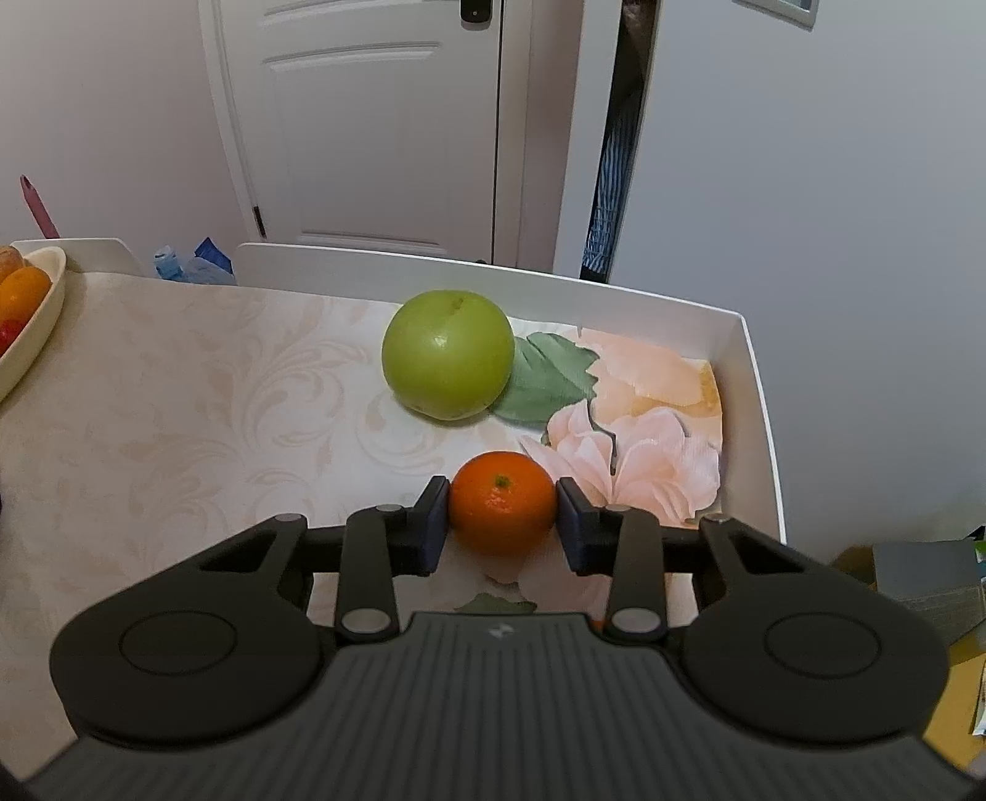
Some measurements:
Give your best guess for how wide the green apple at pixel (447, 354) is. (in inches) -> about 2.0 inches
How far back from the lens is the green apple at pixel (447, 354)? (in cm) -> about 16.4 centimeters
